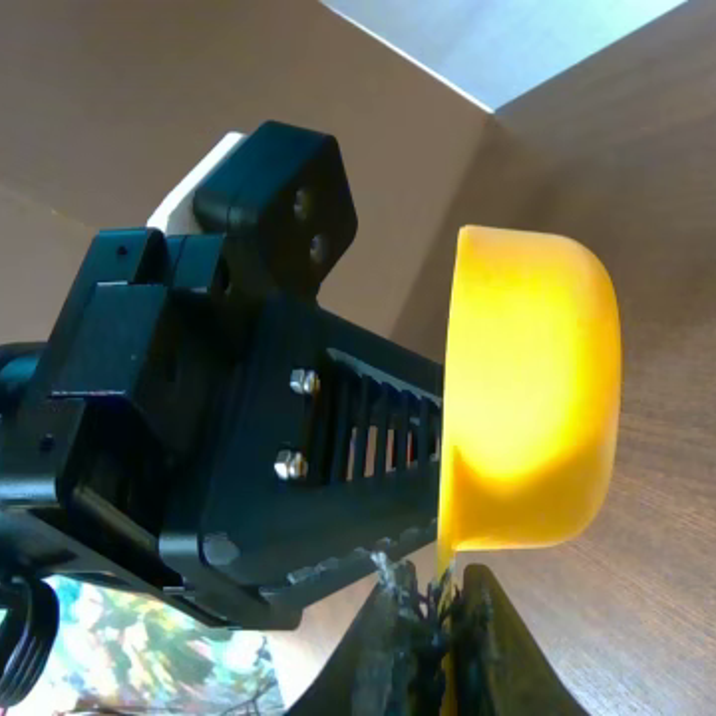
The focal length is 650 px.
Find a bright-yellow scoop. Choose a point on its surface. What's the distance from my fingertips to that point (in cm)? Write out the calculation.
Where the fingertips would meet: pixel (442, 594), depth ~ 9.5 cm
Bright-yellow scoop: pixel (536, 335), depth ~ 9.8 cm
Forward = object depth - fingertip depth = 9.8 - 9.5 = 0.3 cm
Right of the fingertips ~ 1.4 cm
Down from the fingertips ~ -3.8 cm
Straight-line distance = sqrt(forward**2 + right**2 + down**2) = sqrt(0.3**2 + 1.4**2 + (-3.8)**2) = 4.1 cm
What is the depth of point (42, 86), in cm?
75.0
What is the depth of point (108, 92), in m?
0.776
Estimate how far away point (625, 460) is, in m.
0.410
